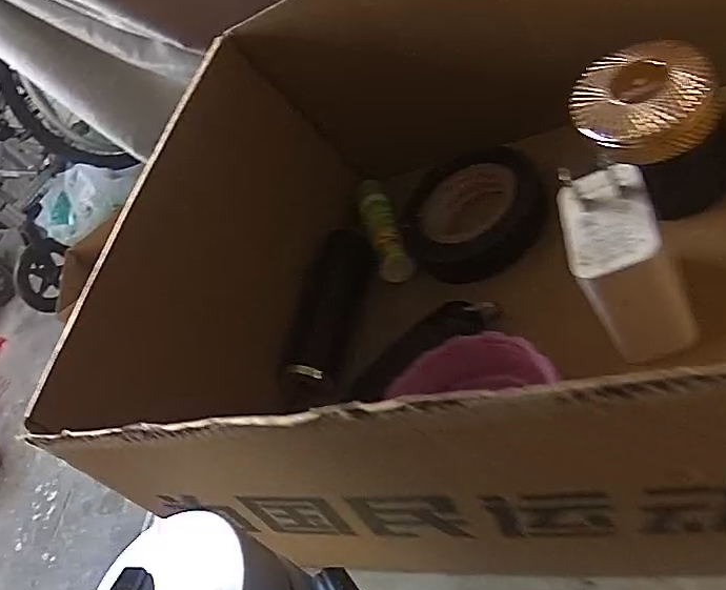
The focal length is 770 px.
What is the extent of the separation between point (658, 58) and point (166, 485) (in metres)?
0.238

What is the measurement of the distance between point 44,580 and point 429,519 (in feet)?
3.996

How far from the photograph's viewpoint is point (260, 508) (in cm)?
23.4

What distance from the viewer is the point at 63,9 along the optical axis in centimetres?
127.9

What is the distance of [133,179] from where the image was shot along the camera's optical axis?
1.646m

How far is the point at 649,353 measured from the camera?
260 mm

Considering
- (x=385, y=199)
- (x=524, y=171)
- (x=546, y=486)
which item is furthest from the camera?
(x=385, y=199)

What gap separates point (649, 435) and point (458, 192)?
23.0cm

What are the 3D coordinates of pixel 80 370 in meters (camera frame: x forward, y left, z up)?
(0.265, 0.099, -0.026)

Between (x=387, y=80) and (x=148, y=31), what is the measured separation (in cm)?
103.4

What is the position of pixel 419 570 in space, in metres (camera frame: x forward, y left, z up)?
(0.256, -0.021, -0.092)

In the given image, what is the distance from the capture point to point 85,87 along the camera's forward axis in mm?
1403

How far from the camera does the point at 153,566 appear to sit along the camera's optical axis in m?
0.144

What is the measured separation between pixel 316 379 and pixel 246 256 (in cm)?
6.3

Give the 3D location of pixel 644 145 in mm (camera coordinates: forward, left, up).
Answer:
(271, -103, 56)

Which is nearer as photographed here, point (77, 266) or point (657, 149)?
point (657, 149)

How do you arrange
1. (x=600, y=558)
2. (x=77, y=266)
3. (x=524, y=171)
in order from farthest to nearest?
(x=77, y=266) → (x=524, y=171) → (x=600, y=558)

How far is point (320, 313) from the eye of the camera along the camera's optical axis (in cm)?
35.7

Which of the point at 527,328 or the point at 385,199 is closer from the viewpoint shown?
the point at 527,328

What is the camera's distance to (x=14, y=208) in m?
1.806

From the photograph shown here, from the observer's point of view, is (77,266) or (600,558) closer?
(600,558)

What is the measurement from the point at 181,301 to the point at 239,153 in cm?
8.4

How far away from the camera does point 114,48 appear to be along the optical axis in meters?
1.338
